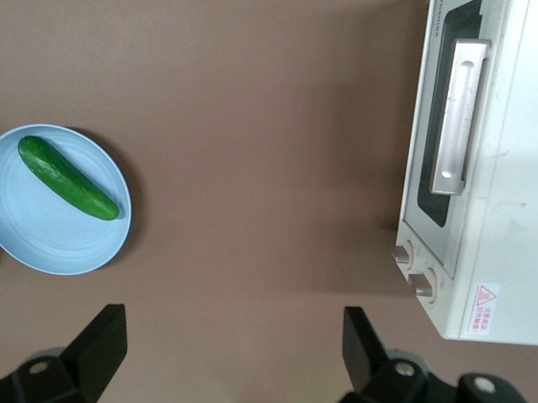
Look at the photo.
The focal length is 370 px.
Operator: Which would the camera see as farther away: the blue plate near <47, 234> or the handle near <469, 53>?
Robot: The blue plate.
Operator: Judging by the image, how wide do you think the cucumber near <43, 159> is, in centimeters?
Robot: Around 4 cm.
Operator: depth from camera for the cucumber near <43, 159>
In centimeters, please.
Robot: Around 50 cm.
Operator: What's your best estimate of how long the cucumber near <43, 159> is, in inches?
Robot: Around 6 in.
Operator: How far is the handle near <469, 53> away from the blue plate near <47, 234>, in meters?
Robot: Around 0.60 m.
